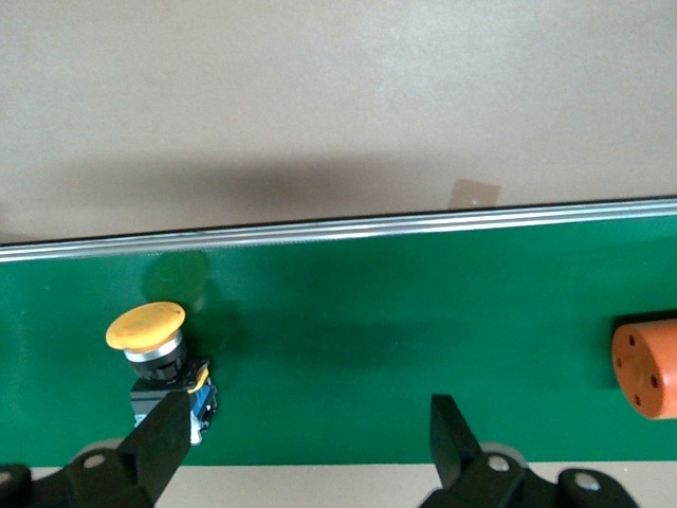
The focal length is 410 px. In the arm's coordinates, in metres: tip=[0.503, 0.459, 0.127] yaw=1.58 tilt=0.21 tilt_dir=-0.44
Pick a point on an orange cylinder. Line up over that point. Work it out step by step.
Orange cylinder: at (642, 346)
Spot straight below the gripper: (330, 330)
Error right in the picture ≈ 0.149 m
Error up in the picture ≈ 0.007 m, ignoring height (the point only appears below the landing spot because of the viewpoint)
Picture right, in the arm's axes = (cos(yaw), sin(yaw)) = (cos(1.58), sin(1.58)) = (-0.009, 1.000)
Picture up, in the arm's axes = (-sin(yaw), cos(yaw)) = (-1.000, -0.009)
Move = error right * picture right + error up * picture up = 0.149 * (-0.009, 1.000) + 0.007 * (-1.000, -0.009) = (-0.008, 0.149) m
New position = tip + move = (0.503, 0.459) + (-0.008, 0.149) = (0.495, 0.608) m
Length of the move = sqrt((-0.008)^2 + 0.149^2) = 0.149 m
Already lined up (within 0.02 m)? 0.149 >= 0.02, so no
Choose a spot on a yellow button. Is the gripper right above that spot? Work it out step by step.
Yellow button: at (149, 325)
Spot straight below the gripper: (330, 330)
Error right in the picture ≈ -0.091 m
Error up in the picture ≈ 0.011 m
Picture right, in the arm's axes = (cos(yaw), sin(yaw)) = (cos(1.58), sin(1.58)) = (-0.009, 1.000)
Picture up, in the arm's axes = (-sin(yaw), cos(yaw)) = (-1.000, -0.009)
Move = error right * picture right + error up * picture up = -0.091 * (-0.009, 1.000) + 0.011 * (-1.000, -0.009) = (-0.010, -0.091) m
New position = tip + move = (0.503, 0.459) + (-0.010, -0.091) = (0.493, 0.368) m
Length of the move = sqrt((-0.010)^2 + (-0.091)^2) = 0.092 m
Lined up (within 0.02 m)? 0.092 >= 0.02, so no
